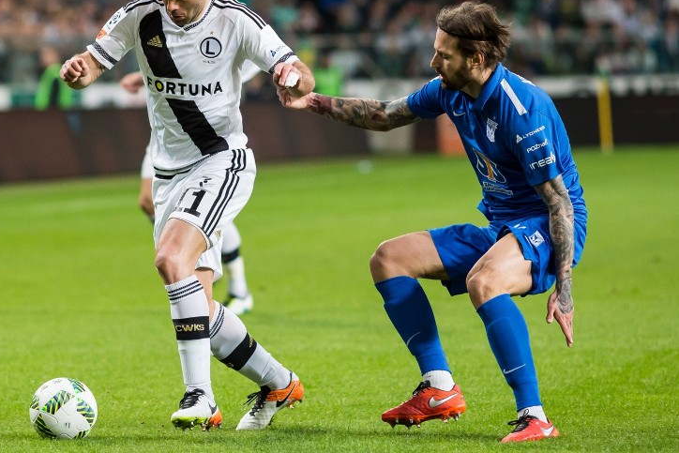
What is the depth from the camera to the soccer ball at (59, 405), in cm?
1119.5
